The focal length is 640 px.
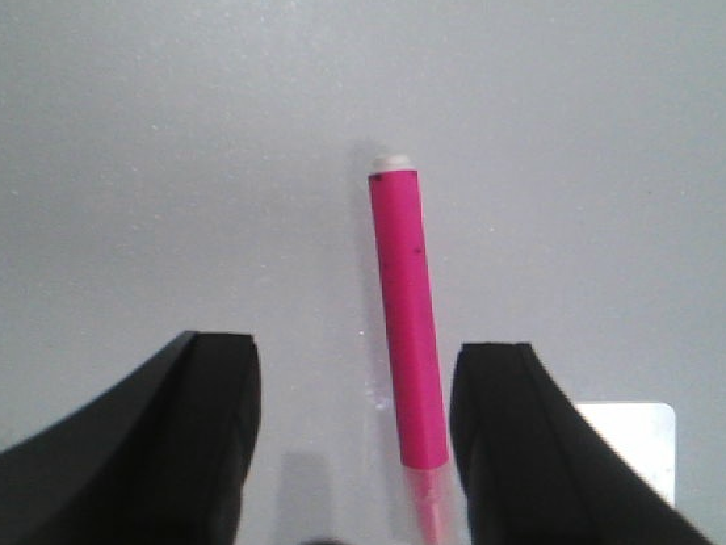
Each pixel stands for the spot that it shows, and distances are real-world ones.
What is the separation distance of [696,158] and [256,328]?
15.6cm

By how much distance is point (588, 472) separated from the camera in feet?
0.27

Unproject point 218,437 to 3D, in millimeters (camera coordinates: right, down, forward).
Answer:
(-19, 22, 87)

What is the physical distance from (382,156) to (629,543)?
0.513 feet

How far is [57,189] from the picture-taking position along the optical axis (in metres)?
0.21

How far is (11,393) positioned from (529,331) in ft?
0.55

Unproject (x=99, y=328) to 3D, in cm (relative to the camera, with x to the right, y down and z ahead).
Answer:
(-8.4, 1.8, 20.9)

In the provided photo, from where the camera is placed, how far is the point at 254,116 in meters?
0.21

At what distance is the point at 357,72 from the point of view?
0.21m

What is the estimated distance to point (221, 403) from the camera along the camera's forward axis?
0.309 feet

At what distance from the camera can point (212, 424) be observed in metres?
0.09

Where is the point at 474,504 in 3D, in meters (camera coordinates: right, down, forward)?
(0.016, 0.033, 0.094)

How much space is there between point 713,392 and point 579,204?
0.251 feet

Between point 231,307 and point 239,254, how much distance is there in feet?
0.06

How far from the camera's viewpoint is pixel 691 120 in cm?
21.4

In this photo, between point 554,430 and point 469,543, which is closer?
point 554,430

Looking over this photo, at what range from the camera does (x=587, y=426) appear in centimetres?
9.2

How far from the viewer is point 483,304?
0.21 meters

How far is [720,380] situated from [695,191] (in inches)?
2.49

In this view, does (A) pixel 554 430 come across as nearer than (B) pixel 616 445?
Yes
